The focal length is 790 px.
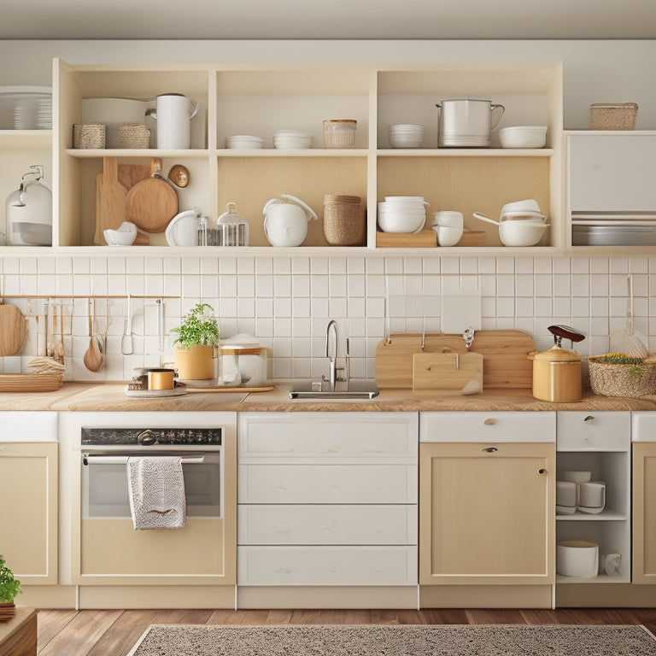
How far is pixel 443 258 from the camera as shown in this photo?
3896 mm

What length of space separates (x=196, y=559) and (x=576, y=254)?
2.12 metres

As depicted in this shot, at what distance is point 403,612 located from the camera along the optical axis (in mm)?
3297

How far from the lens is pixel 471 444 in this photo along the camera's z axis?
3246mm

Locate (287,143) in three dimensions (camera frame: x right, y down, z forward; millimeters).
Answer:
(-188, -851, 3648)

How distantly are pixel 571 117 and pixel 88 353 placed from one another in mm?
2629

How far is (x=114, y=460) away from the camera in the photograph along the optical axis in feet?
10.5

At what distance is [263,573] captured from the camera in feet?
10.7

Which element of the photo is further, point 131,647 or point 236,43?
point 236,43

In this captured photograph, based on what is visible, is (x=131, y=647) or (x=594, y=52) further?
(x=594, y=52)

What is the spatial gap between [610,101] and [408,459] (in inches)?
79.4

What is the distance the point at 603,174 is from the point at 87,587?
287 centimetres

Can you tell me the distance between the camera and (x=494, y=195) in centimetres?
384

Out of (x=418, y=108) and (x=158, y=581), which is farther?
(x=418, y=108)

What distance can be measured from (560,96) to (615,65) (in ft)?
1.56

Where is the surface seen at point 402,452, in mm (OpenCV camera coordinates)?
(309, 514, 3262)

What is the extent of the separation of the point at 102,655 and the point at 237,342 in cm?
143

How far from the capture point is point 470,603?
3316mm

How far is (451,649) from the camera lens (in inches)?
114

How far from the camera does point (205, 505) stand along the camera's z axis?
324 centimetres

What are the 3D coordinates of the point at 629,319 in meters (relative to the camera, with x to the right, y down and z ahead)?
(1.47, -0.04, 3.85)
